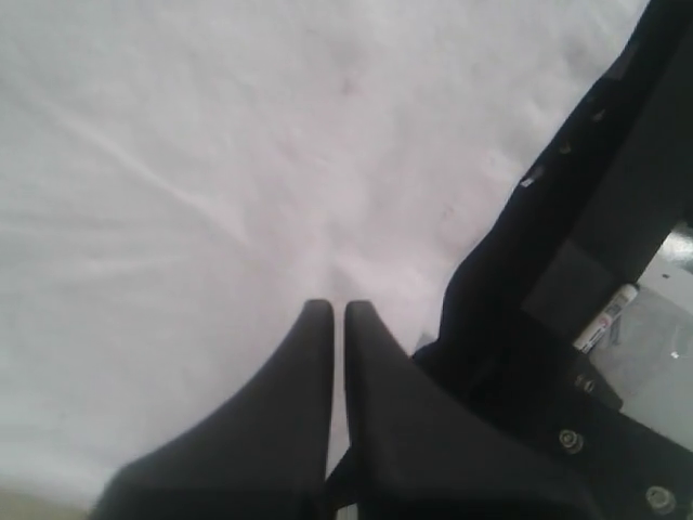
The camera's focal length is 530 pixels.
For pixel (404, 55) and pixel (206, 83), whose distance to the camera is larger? Pixel (404, 55)
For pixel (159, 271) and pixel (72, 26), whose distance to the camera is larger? Pixel (159, 271)
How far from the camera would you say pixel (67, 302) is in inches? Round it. 6 in
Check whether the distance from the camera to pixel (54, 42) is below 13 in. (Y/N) Y
